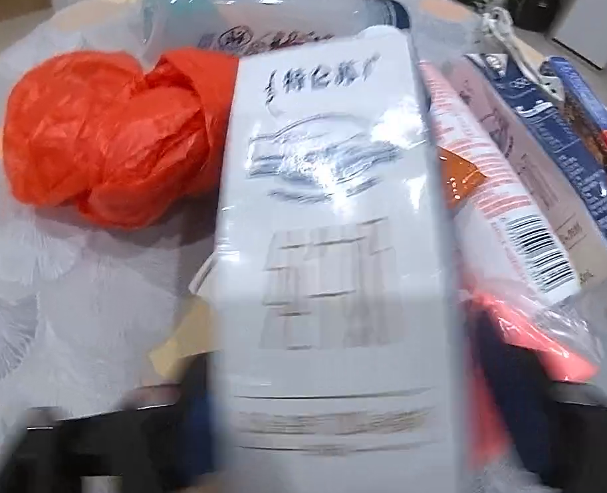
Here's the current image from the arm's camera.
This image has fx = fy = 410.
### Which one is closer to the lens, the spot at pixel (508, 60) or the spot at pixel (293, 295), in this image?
Should be the spot at pixel (293, 295).

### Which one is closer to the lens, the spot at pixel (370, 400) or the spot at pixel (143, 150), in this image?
Should be the spot at pixel (370, 400).

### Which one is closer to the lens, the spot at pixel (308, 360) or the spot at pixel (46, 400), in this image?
Should be the spot at pixel (308, 360).

